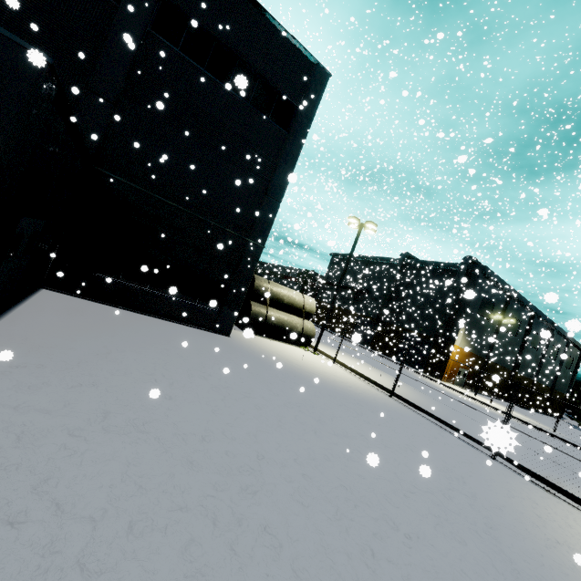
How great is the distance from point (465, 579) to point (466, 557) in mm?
627

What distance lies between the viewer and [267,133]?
1475cm

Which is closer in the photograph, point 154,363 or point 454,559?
point 454,559

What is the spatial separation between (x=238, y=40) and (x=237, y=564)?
17748 millimetres

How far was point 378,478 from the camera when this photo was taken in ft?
20.9

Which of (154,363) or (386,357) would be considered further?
(386,357)

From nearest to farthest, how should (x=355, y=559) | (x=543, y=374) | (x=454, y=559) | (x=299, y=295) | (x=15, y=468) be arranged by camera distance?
(x=15, y=468) → (x=355, y=559) → (x=454, y=559) → (x=299, y=295) → (x=543, y=374)

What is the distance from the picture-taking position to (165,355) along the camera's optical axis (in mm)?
8952

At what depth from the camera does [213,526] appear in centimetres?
359

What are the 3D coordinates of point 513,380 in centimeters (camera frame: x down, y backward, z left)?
(1482, -4781, -3647)

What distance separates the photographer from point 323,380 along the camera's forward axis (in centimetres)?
1352

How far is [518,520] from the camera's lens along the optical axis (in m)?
6.91

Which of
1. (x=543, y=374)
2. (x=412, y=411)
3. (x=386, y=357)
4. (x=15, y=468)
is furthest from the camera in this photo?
(x=543, y=374)

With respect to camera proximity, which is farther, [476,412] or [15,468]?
[476,412]

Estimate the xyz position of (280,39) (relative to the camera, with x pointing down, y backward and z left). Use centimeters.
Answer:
(-1230, -1431, 50)

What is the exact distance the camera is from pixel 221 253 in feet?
47.8

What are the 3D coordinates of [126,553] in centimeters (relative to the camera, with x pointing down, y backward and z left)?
(261, -290, 163)

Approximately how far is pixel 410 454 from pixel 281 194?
12.7 meters

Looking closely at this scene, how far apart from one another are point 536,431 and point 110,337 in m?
33.3

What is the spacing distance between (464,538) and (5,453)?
288 inches

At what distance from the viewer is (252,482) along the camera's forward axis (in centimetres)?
466

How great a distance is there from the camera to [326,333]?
49.3m

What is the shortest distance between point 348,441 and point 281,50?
56.9ft
